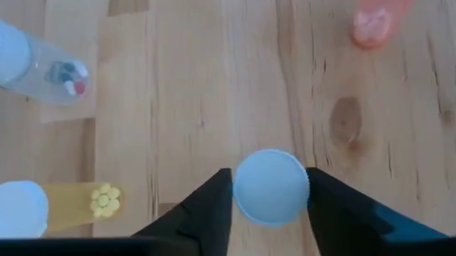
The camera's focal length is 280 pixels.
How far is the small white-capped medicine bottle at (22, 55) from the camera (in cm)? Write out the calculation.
Physical size ≈ 3.1 cm
Opposite edges: (12, 90), (30, 34)
Apparent size = sqrt((30 - 12)^2 + (90 - 34)^2) = 59 px
Depth = focal length * physical size / apparent size = 280 * 3.1 / 59 = 14.7 cm
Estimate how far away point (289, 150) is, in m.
0.156
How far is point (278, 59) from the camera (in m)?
0.164
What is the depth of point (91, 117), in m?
0.182
